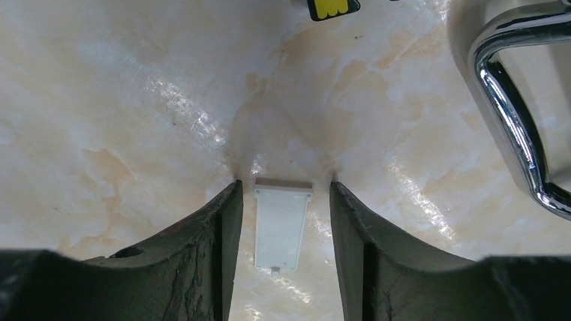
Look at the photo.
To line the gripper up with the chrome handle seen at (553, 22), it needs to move 7.1 cm to the right.
